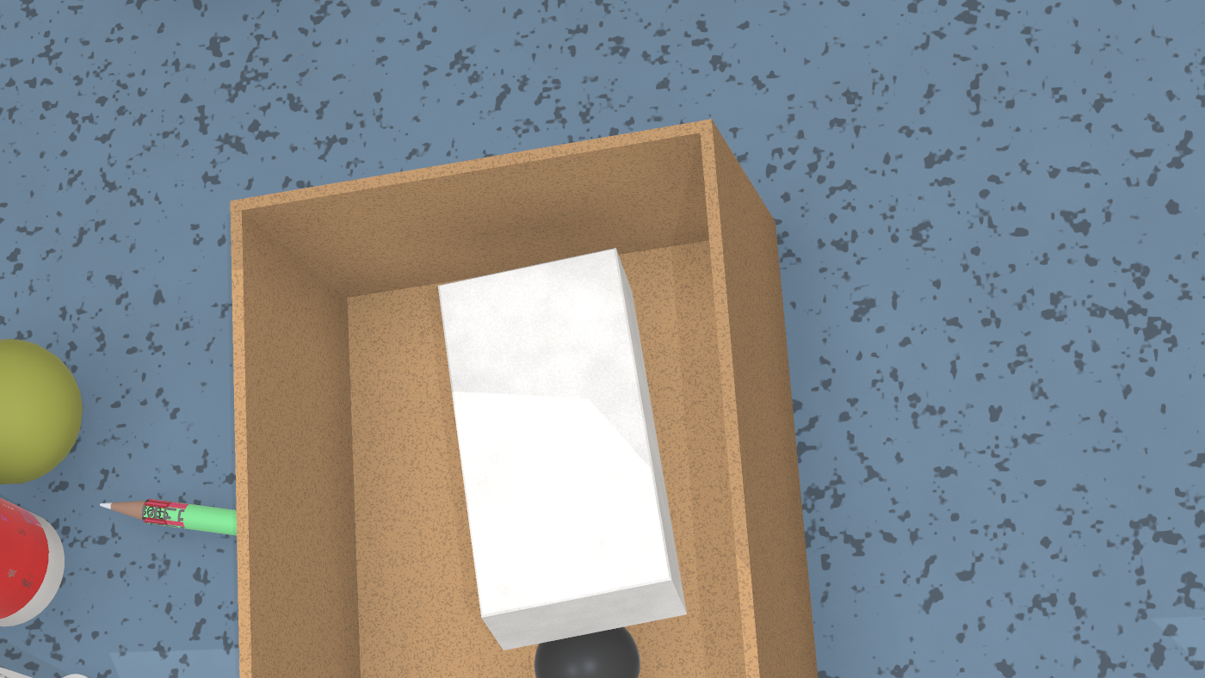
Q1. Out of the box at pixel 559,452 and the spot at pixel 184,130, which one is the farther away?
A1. the spot at pixel 184,130

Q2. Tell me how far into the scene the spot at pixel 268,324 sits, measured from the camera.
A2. approx. 1008 mm

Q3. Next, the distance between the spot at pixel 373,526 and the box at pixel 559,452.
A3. approx. 130 mm

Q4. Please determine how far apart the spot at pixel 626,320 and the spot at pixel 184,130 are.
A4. approx. 276 mm

